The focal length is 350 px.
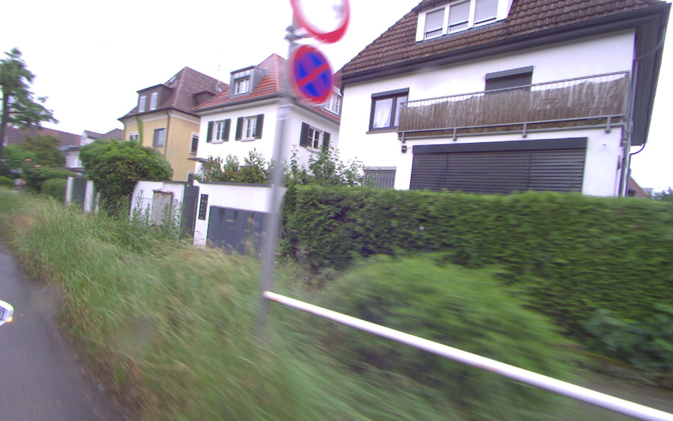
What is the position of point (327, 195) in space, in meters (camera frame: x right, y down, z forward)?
(-0.21, -0.49, 7.12)

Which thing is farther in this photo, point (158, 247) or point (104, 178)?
point (104, 178)

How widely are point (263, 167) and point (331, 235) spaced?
13.0 m

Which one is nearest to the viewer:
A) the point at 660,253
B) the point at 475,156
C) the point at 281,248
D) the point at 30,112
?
the point at 660,253

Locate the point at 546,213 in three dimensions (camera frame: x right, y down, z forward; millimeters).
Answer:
(2731, -85, 4522)

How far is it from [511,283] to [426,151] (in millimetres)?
6369

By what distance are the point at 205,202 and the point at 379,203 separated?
236 inches

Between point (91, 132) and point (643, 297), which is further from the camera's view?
point (91, 132)

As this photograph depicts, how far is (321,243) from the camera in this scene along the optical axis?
6981mm

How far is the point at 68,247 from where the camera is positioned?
4698mm

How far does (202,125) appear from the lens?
23.2m

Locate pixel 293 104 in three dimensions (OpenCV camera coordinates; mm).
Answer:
(-311, -776, 2414)

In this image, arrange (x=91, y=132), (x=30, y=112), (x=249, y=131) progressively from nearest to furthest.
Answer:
(x=249, y=131), (x=30, y=112), (x=91, y=132)

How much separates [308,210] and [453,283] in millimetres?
3269

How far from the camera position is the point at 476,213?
5039mm

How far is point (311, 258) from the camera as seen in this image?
727cm

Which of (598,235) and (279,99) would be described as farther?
(598,235)

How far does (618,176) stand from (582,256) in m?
6.07

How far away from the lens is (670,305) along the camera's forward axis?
12.2ft

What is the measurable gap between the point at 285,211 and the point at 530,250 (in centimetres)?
510

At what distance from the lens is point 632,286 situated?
4042 millimetres

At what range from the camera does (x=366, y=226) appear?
6283mm

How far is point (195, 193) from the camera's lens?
34.9 ft
